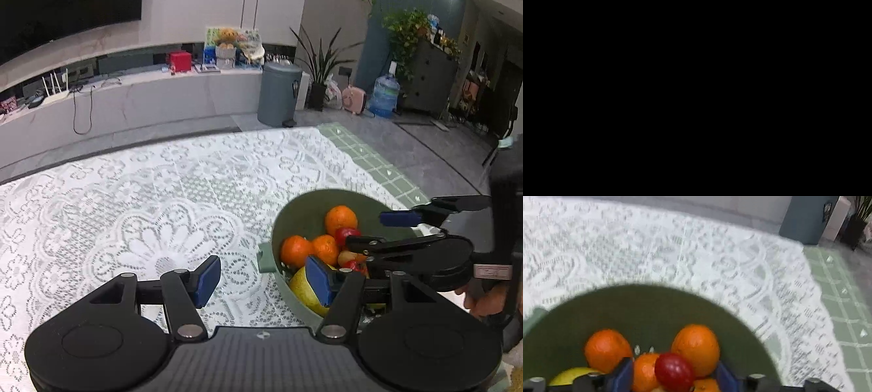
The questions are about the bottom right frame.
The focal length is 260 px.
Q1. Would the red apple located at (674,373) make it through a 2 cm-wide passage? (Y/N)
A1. N

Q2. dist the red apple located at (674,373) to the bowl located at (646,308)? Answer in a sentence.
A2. Taking depth into account, the red apple located at (674,373) and the bowl located at (646,308) are 7.0 cm apart.

